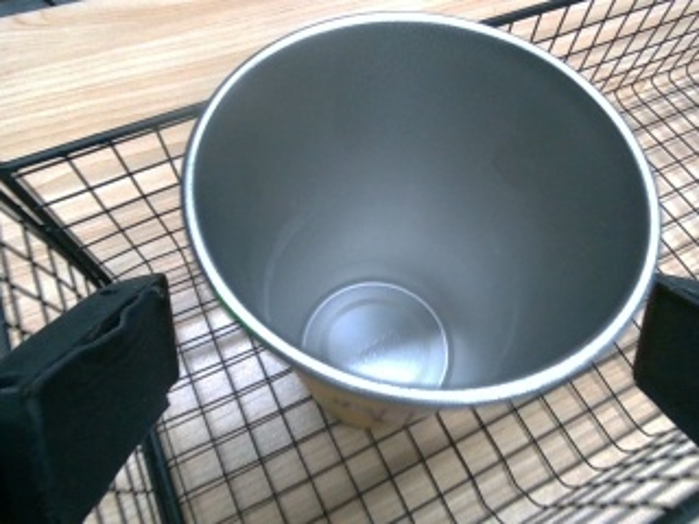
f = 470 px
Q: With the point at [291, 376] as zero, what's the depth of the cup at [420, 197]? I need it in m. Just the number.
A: -0.039
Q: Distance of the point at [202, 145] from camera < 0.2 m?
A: Yes
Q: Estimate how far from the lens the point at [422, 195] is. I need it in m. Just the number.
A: 0.140
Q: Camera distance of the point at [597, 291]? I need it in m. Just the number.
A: 0.082
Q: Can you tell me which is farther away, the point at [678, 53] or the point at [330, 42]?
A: point at [678, 53]
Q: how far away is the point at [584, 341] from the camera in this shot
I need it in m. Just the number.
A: 0.073
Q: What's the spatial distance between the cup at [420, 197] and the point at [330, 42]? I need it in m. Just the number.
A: 0.053
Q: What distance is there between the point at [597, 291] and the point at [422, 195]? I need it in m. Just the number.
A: 0.067
